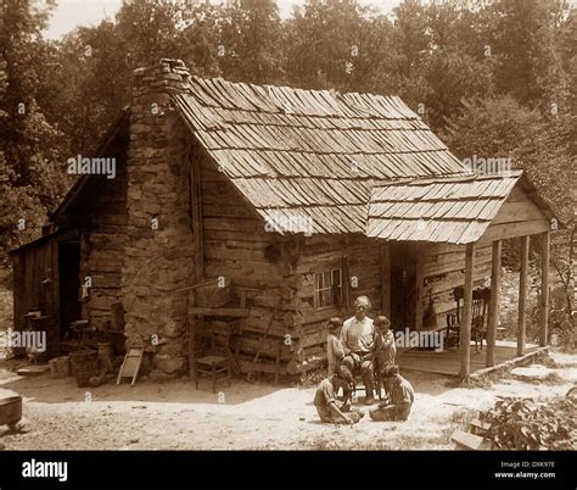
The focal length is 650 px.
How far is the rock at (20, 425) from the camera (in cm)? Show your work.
Endpoints: (8, 425), (28, 425)
Actual size ≈ 33.1 cm
Size in pixels = 28 - 8 = 20 px
Distance from the camera = focal length * actual size / size in pixels = 650 * 33.1 / 20 = 1075.8 cm
